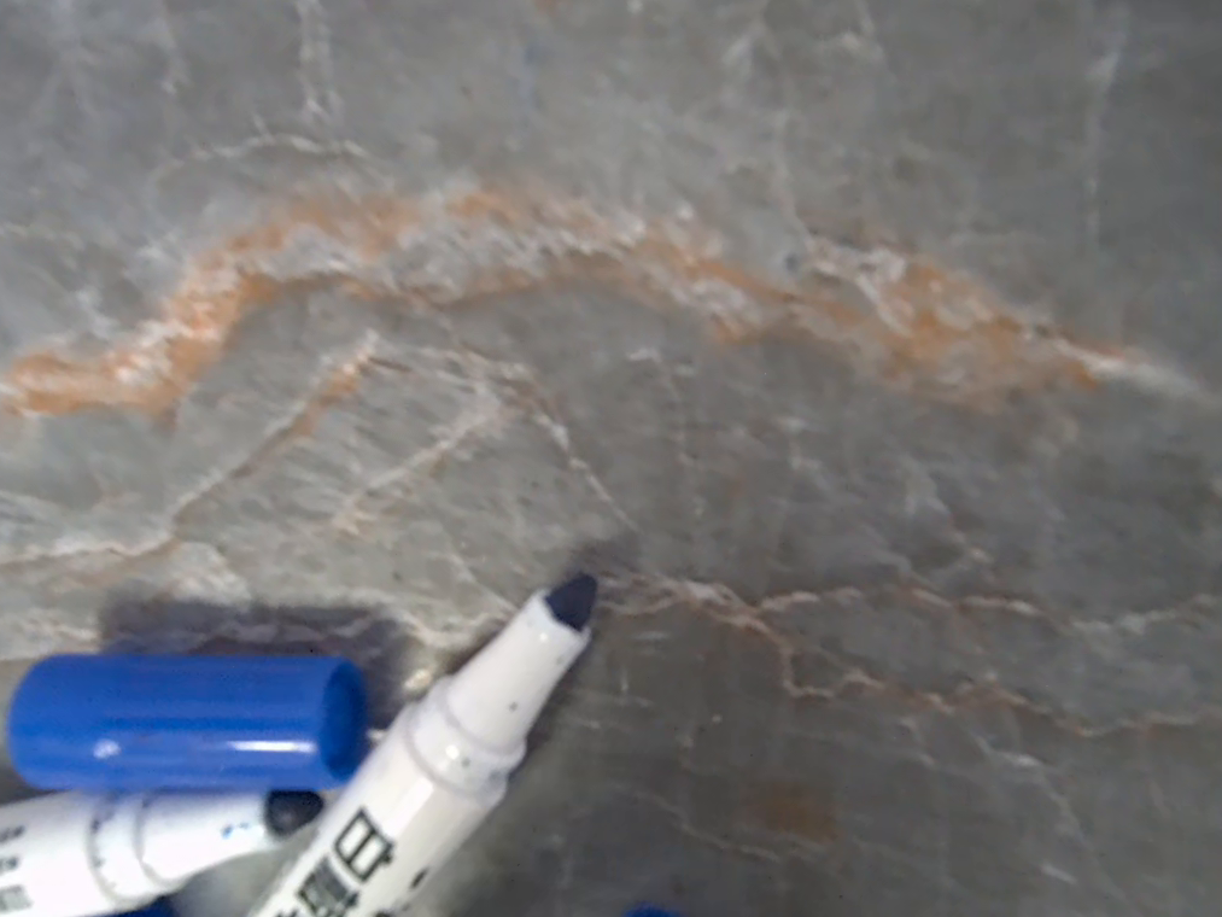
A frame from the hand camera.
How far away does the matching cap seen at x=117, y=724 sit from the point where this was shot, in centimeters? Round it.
The depth is 8 cm.
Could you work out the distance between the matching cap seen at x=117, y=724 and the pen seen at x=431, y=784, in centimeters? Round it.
That's roughly 3 cm.
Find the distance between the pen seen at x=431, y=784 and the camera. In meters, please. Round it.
I'd estimate 0.08 m.
